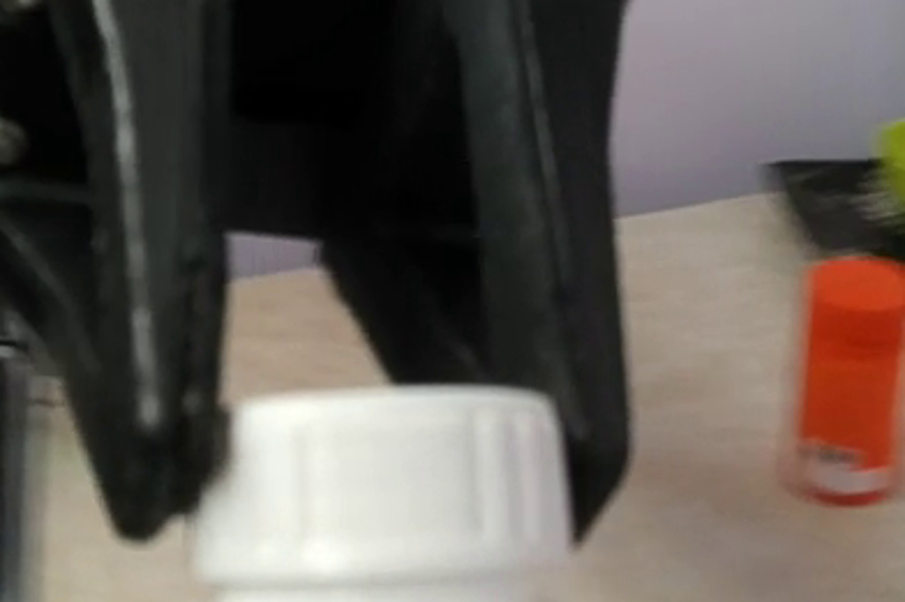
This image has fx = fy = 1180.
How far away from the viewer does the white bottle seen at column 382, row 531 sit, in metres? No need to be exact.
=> 0.08 metres.
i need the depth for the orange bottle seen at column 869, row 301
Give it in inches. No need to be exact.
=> 19 inches.
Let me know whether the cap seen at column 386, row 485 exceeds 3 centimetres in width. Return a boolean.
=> False
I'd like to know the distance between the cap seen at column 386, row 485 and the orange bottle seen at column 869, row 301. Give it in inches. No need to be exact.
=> 18 inches.
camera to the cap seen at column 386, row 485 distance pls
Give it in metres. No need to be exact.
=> 0.08 metres.
